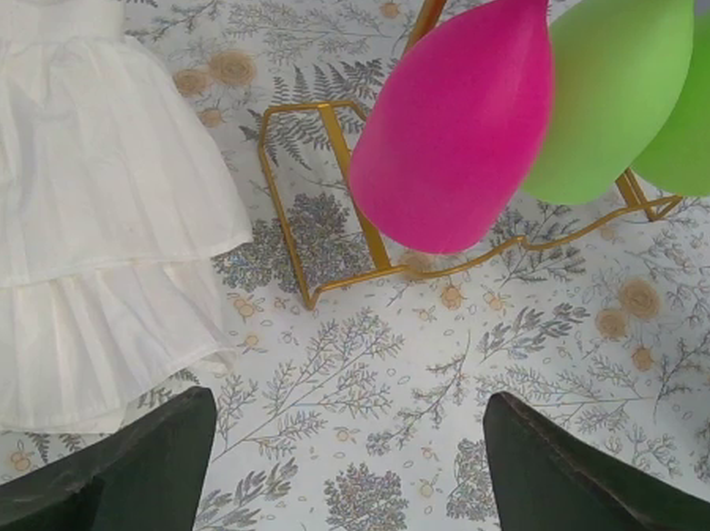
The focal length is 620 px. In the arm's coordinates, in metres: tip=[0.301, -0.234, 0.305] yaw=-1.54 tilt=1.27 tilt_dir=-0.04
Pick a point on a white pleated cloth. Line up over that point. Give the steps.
White pleated cloth: pixel (43, 199)
Where the gripper would land: (256, 514)
Error right in the image ≈ -0.156 m
Error up in the image ≈ 0.192 m
Image right, in the arm's axes = (cos(yaw), sin(yaw)) = (cos(-1.54), sin(-1.54)) = (0.031, -1.000)
Image up, in the arm's axes = (-sin(yaw), cos(yaw)) = (1.000, 0.031)
Move = error right * image right + error up * image up = -0.156 * (0.031, -1.000) + 0.192 * (1.000, 0.031) = (0.187, 0.162) m
New position = tip + move = (0.301, -0.234) + (0.187, 0.162) = (0.488, -0.072) m
Distance to move = sqrt(0.187^2 + 0.162^2) = 0.247 m
Lined up before the move (within 0.02 m)? 0.247 >= 0.02, so no
